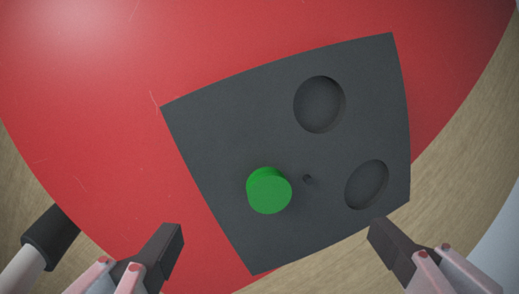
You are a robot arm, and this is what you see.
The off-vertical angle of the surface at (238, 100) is 90°.
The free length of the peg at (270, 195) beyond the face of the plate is 0.6 inches.
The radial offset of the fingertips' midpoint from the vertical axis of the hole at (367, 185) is 3.8 inches.
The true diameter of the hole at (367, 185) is 2.0 inches.
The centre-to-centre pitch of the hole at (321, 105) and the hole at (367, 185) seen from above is 3.4 inches.
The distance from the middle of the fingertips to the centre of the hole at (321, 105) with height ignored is 2.7 inches.
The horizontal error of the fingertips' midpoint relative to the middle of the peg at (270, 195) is 0.2 inches.
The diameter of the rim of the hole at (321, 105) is 1.6 inches.
